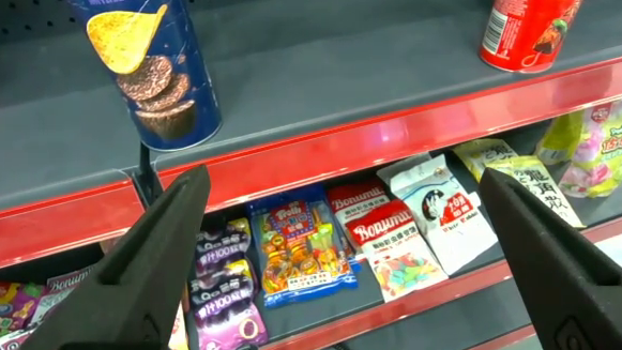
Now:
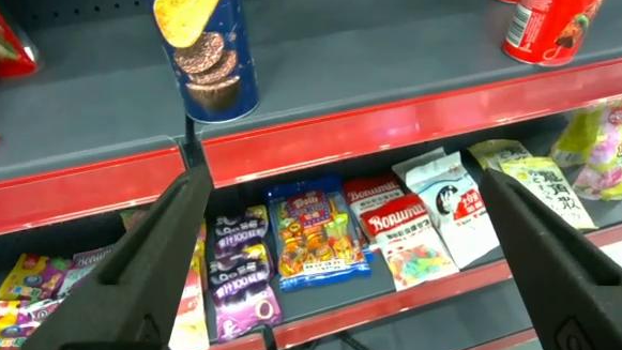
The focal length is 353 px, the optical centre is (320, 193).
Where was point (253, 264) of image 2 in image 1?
[236, 281]
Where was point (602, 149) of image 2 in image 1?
[586, 147]
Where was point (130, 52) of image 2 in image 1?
[84, 72]
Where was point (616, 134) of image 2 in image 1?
[599, 131]
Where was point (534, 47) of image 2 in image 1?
[512, 54]
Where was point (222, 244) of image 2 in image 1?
[203, 261]
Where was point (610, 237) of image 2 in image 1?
[598, 235]
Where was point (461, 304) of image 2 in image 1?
[453, 306]
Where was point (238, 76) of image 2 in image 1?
[192, 100]
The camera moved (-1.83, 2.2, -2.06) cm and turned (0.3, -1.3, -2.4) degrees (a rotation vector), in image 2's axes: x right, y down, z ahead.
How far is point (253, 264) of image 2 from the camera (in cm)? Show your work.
In image 1: (236, 281)
Lens distortion: small
Corrected for the turn = (236, 281) rotated by (-0.3, 1.3, 2.4) degrees = (241, 279)
Shift in y = 279 - 264 = 15 px
Pixels from centre = 279 - 193 = 86 px
Depth = (focal length * move down - pixels from centre * move ahead) / shift = (353 * 2.2 - 86 * (-2.06)) / 15 = (776.6 - (-177.16)) / 15 = 953.76 / 15 = 63.6 cm
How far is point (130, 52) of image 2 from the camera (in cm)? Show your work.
In image 1: (84, 72)
Lens distortion: small
Corrected for the turn = (84, 72) rotated by (-0.3, 1.3, 2.4) degrees = (101, 66)
Shift in x = 101 - 130 = -29 px
Pixels from centre = 101 - 320 = -219 px
Depth = (focal length * move right - pixels from centre * move ahead) / shift = (353 * (-1.83) - (-219) * (-2.06)) / (-29) = (-645.99 - 451.14) / (-29) = -1097.13 / (-29) = 37.8 cm
